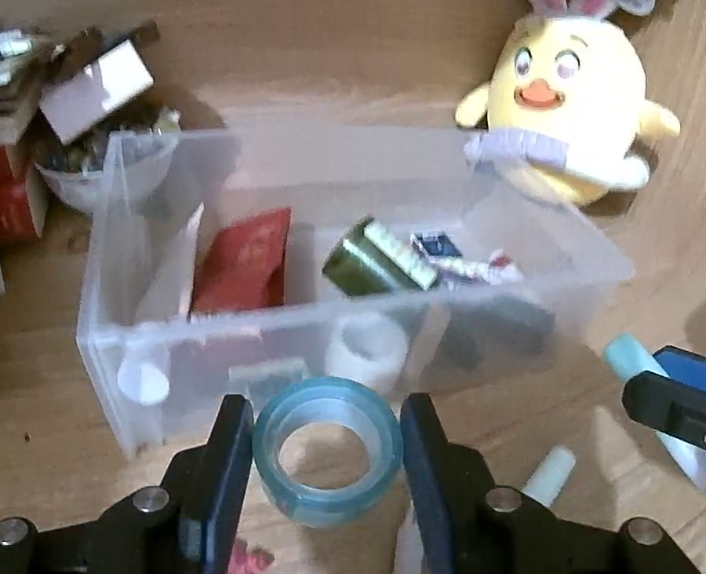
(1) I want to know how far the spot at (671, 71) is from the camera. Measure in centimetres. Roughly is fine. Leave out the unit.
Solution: 35
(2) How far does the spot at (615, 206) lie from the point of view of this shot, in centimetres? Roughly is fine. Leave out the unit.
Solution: 45
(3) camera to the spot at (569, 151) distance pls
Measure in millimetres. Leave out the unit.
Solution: 336
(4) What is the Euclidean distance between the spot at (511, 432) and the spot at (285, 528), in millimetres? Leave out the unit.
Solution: 123
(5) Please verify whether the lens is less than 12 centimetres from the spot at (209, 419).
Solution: No.
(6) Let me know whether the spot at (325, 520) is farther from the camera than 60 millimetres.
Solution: Yes.
